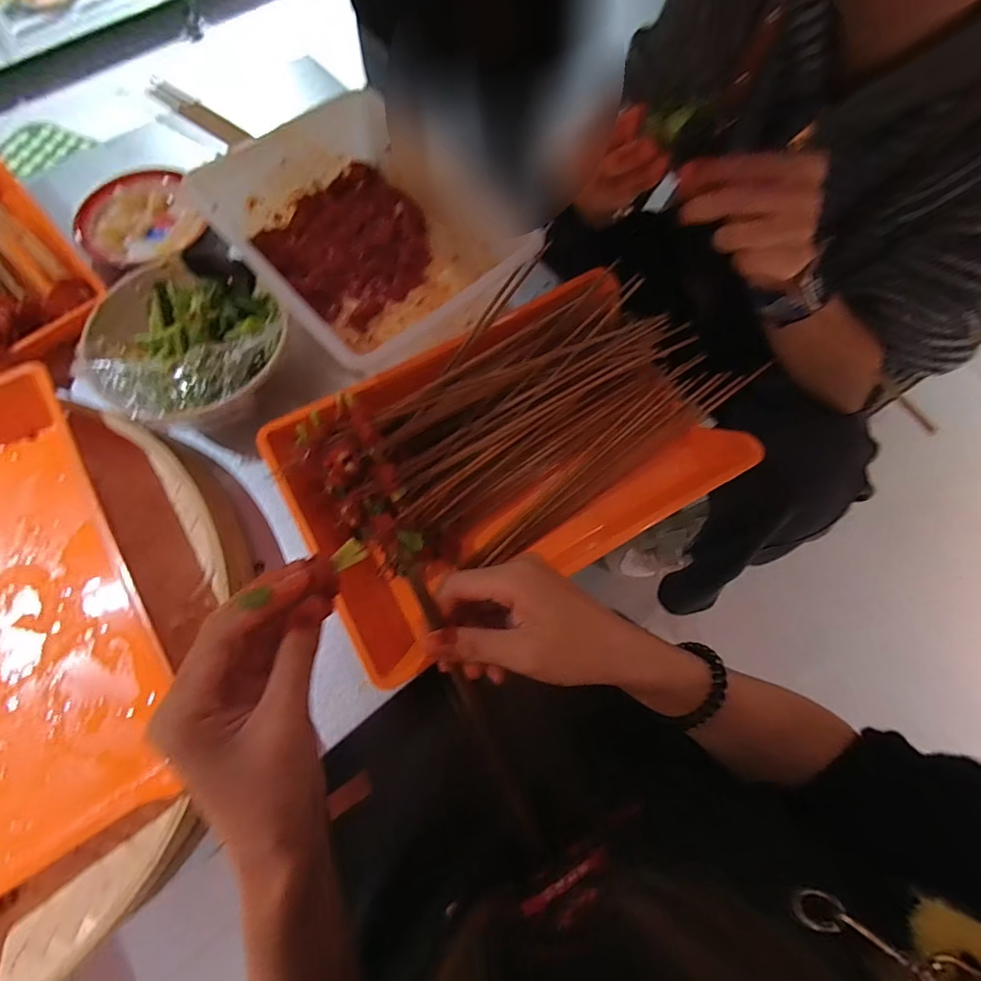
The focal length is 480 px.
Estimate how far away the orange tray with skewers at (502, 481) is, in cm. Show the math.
Edges: (338, 573), (741, 378)
Physical span: about 40.6 cm
Span in the image = sqrt((741 - 338)^2 + (573 - 378)^2) = 448 px
Distance = focal length * physical span / span in the image = 480 * 40.6 / 448 = 43.5 cm
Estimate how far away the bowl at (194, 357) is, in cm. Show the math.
Edges: (77, 346), (285, 346)
Physical span: about 20.7 cm
Span in the image = 285 - 77 = 208 px
Distance = focal length * physical span / span in the image = 480 * 20.7 / 208 = 47.8 cm
